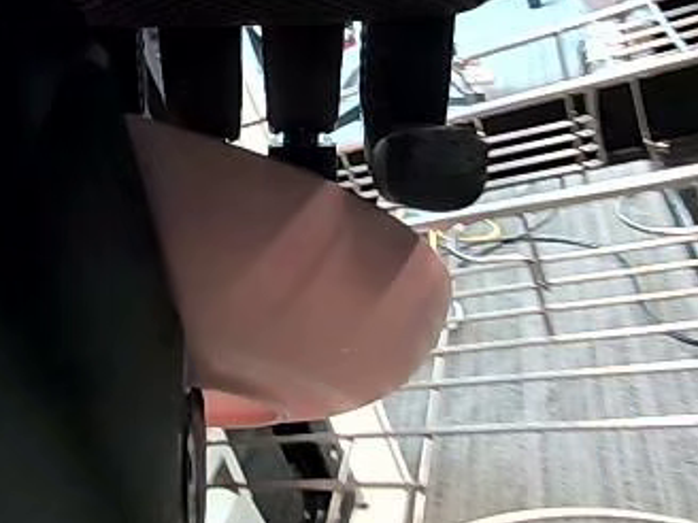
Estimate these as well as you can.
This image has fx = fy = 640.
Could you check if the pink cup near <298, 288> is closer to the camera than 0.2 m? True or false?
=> True
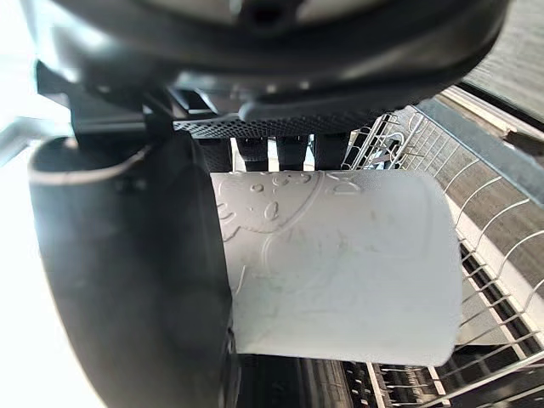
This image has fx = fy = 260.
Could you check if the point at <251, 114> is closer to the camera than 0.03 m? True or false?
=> False
